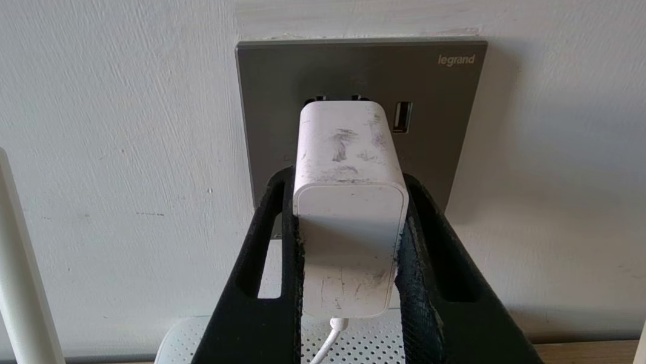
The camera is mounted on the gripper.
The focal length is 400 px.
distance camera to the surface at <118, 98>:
0.16 metres
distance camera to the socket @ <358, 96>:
0.16 metres
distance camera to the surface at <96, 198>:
0.19 metres
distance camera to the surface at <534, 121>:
0.18 metres
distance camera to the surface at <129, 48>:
0.15 metres
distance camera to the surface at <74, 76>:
0.15 metres
